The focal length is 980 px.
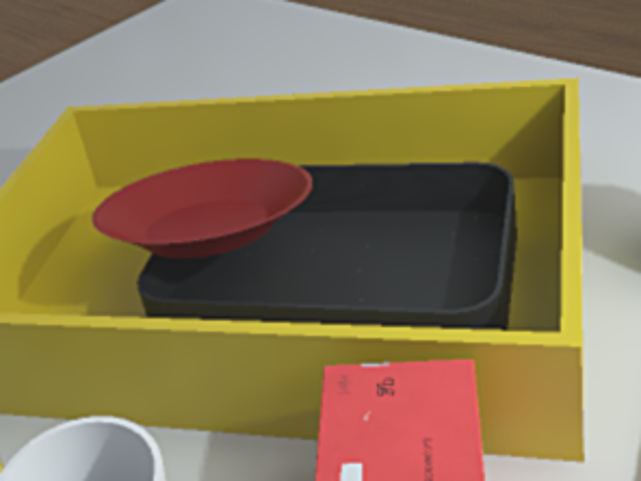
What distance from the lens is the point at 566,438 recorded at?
0.500 meters

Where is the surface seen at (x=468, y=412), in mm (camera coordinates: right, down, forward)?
(63, 74, 445)

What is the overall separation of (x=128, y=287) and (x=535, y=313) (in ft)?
0.877

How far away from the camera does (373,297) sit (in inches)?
24.49

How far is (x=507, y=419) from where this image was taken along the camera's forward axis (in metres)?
0.500

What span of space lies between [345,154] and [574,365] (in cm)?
29.9

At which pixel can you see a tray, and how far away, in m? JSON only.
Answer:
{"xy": [362, 254], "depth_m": 0.660}

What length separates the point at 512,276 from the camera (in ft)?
2.024

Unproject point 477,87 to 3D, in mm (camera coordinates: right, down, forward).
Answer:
(104, -103, 677)

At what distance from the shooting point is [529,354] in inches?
18.62

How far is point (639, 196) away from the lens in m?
0.679

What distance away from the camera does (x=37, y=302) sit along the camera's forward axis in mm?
674

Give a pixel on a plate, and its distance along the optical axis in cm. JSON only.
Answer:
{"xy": [202, 206], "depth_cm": 66.7}

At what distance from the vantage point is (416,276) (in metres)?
0.634
